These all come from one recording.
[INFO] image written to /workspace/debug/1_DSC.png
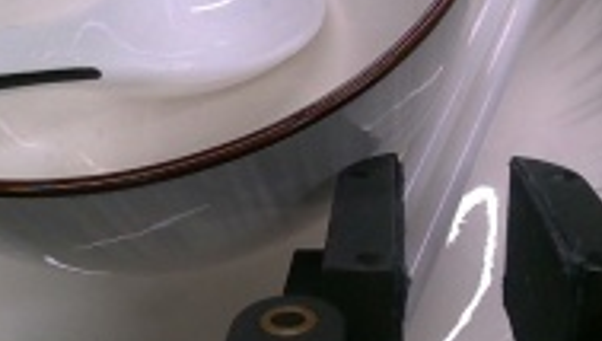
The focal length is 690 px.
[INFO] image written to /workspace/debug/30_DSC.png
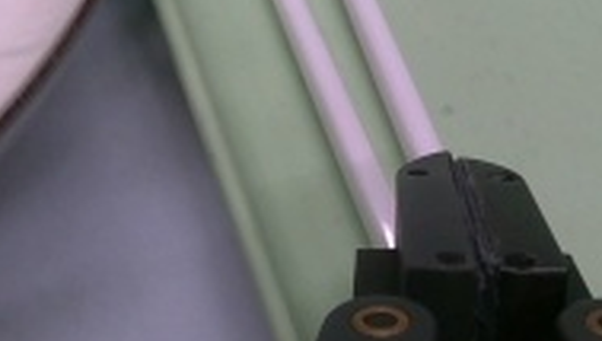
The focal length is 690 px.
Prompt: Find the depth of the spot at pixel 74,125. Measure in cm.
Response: 13.2 centimeters.

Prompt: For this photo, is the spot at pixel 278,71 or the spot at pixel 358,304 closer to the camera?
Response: The spot at pixel 358,304.

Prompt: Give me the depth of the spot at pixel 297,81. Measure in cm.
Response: 13.4 centimeters.

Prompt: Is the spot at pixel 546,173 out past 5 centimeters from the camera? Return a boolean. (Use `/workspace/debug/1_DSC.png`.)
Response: True

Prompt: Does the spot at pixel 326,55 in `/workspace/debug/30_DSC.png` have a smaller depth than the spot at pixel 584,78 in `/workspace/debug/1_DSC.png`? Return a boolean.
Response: True

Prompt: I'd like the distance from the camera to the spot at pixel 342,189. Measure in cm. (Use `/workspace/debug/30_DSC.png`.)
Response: 12.4 centimeters.

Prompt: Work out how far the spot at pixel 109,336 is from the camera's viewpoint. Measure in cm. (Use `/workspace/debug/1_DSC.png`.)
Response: 14.7 centimeters.

